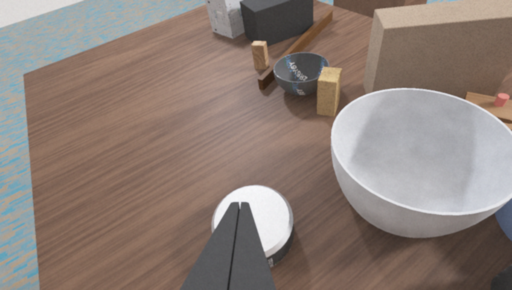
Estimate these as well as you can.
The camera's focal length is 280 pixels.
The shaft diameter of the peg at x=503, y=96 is 1.1 cm.
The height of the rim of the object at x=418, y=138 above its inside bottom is 7.6 cm.
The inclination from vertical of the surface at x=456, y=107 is 3 degrees.
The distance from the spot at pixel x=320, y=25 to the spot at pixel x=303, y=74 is 17.9 cm.
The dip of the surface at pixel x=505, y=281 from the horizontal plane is 90 degrees.
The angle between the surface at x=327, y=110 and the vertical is 0 degrees.
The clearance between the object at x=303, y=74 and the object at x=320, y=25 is 1.7 cm.
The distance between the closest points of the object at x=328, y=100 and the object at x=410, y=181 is 6.0 cm.
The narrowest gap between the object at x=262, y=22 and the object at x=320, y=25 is 1.0 cm.
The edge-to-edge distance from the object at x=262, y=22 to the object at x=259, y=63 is 6.0 cm.
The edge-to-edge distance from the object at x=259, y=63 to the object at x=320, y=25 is 2.1 cm.
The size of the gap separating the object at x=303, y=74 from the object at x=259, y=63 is 4.9 cm.
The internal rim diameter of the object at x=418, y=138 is 15.8 cm.
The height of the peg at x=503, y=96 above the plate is 1.3 cm.
